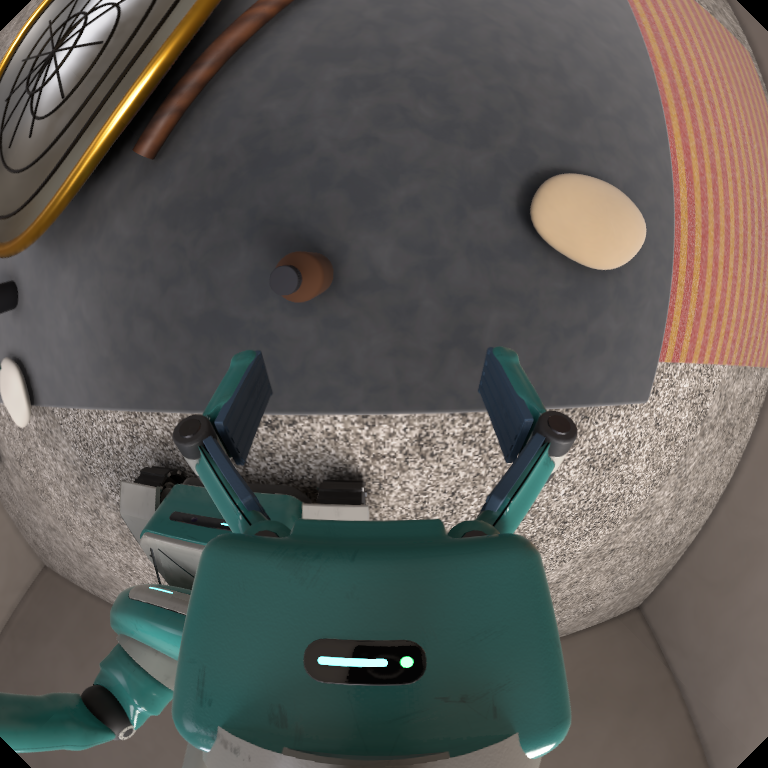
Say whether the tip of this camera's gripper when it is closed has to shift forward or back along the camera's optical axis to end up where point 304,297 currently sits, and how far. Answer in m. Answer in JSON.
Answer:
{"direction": "forward", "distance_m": 0.174}

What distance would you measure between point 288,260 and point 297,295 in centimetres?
3.7

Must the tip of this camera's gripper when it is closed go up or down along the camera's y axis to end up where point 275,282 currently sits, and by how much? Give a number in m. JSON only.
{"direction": "up", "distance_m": 0.085}

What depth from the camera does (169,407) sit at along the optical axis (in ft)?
1.49

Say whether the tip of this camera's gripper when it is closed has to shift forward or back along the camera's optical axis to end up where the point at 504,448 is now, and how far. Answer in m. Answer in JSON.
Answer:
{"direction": "back", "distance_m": 0.026}

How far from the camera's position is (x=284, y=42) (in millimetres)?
238

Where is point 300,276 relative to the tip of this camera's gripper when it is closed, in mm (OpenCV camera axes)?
(-72, -92, 134)

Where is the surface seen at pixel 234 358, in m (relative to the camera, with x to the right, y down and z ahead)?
(-0.063, -0.011, 0.122)

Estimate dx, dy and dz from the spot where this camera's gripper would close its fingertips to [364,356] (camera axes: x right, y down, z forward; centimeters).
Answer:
(-2.2, -3.1, 29.0)

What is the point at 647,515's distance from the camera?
0.68 metres

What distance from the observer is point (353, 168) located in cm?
32.9

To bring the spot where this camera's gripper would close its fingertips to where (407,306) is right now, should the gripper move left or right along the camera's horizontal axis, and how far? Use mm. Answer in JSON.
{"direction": "right", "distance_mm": 35}

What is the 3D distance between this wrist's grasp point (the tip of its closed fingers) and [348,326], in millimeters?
286

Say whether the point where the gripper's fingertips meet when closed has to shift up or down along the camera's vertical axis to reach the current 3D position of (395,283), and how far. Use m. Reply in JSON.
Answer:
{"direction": "up", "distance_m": 0.122}

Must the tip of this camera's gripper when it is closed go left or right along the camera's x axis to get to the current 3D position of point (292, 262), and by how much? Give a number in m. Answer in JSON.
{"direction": "left", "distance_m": 0.086}

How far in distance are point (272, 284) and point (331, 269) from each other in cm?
11.6

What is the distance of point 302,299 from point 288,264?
0.139 feet

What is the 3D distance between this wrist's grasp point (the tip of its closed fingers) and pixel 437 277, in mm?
291

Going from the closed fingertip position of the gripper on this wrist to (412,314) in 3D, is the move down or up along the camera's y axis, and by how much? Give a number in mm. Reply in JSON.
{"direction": "up", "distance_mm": 85}

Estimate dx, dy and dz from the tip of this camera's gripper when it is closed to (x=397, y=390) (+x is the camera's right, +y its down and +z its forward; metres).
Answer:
(0.023, 0.016, 0.310)
